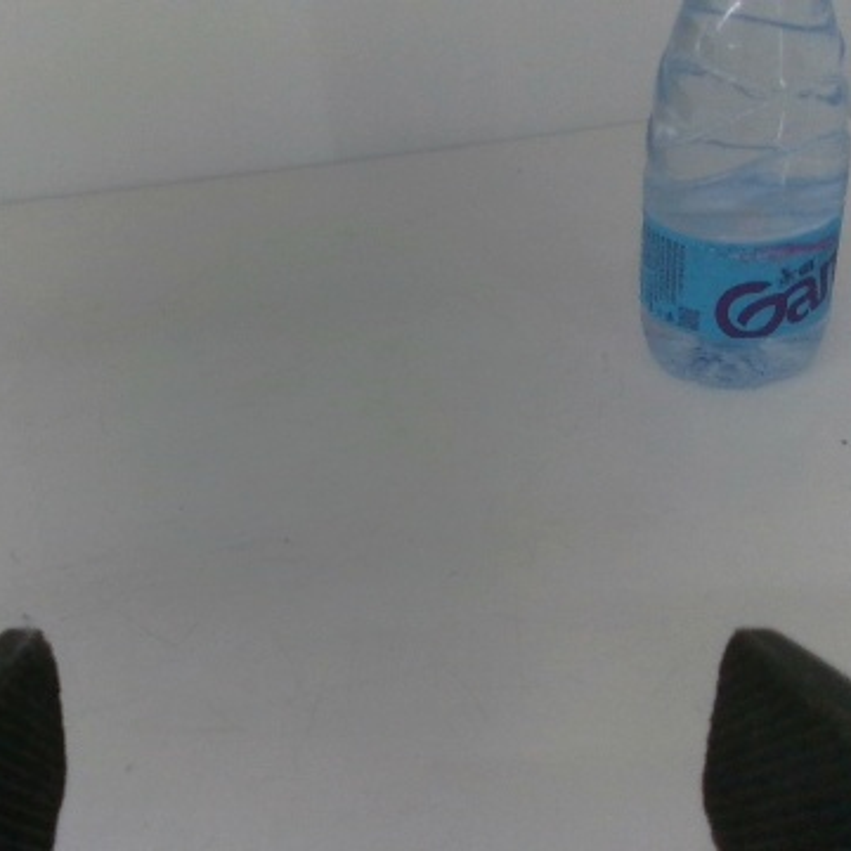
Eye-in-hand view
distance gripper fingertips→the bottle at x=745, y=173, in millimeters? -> 276 mm.
